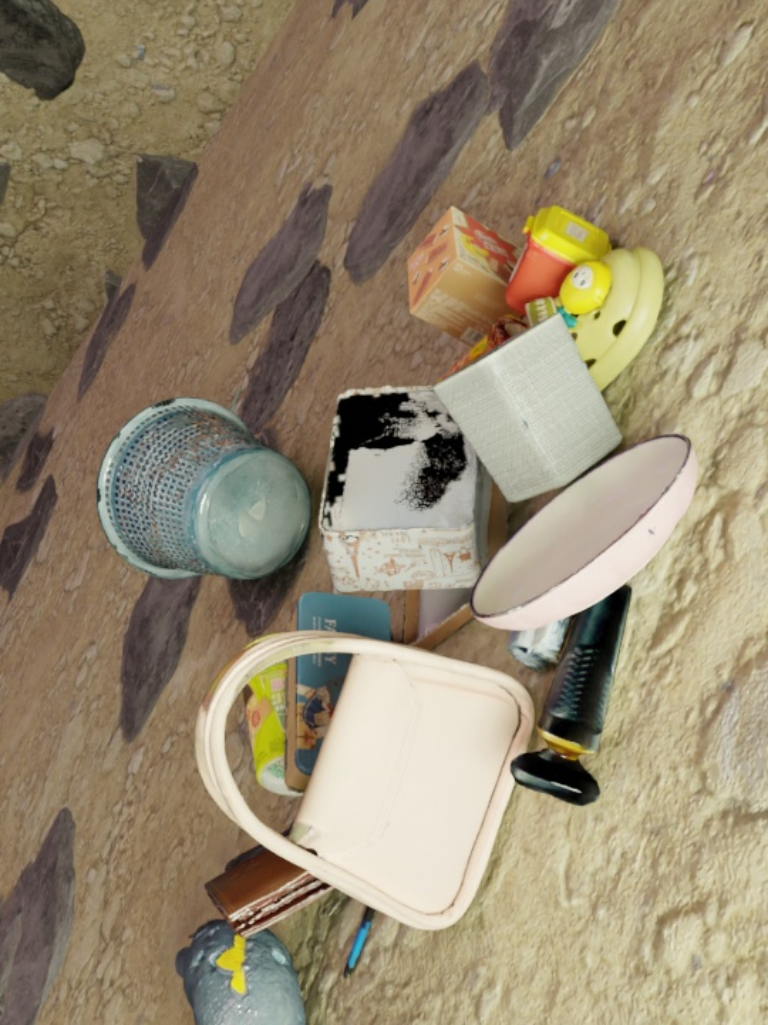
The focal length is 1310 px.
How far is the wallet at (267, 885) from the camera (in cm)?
111.5
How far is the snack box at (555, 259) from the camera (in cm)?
113.4
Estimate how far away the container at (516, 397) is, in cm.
101.5
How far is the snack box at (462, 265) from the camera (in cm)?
127.2
